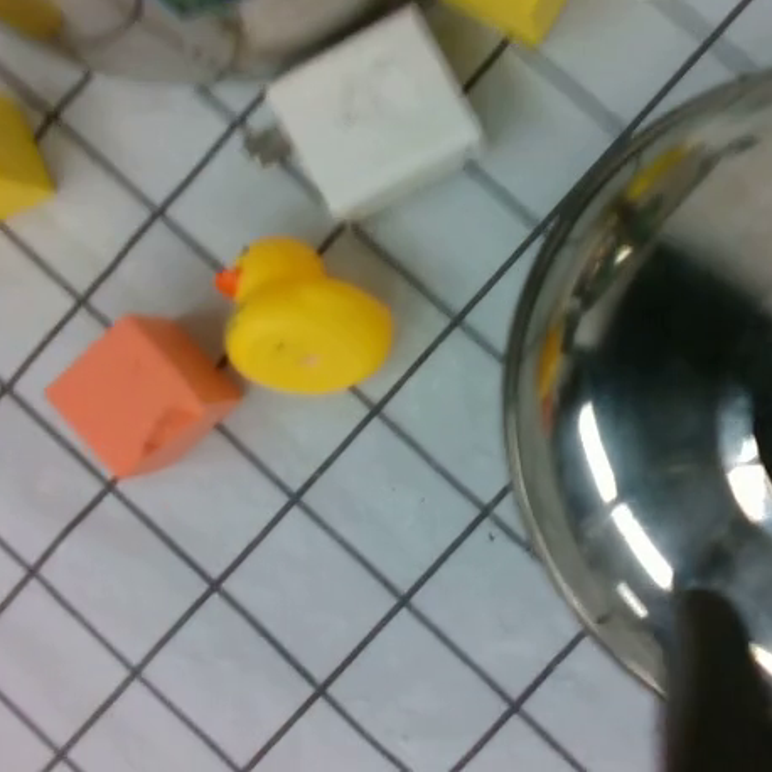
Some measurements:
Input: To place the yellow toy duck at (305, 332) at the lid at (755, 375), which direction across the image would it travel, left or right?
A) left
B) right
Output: B
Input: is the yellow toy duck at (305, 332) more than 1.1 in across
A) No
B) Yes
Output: B
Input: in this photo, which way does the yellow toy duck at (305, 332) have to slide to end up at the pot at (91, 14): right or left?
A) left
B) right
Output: A
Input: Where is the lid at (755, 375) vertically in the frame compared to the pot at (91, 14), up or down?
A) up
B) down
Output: B
